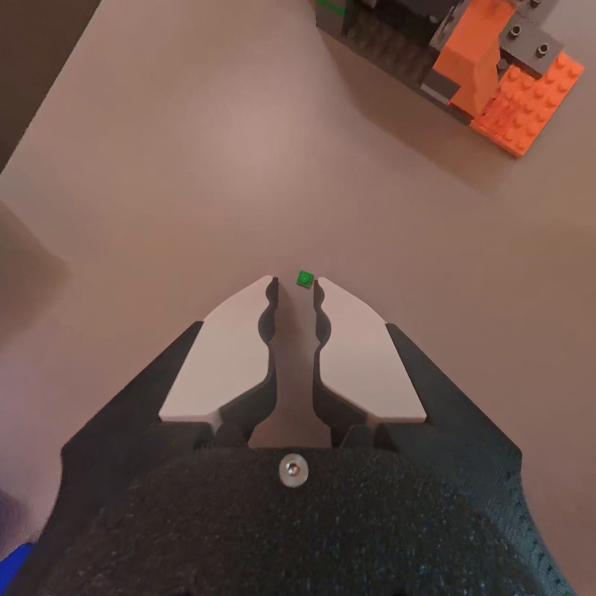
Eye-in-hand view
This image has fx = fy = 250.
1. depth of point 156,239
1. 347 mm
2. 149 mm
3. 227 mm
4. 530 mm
2.
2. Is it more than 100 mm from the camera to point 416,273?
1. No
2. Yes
2.
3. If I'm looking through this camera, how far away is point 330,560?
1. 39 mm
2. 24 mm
1.
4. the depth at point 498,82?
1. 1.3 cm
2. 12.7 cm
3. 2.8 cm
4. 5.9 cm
2.
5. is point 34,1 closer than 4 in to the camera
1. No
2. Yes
1.
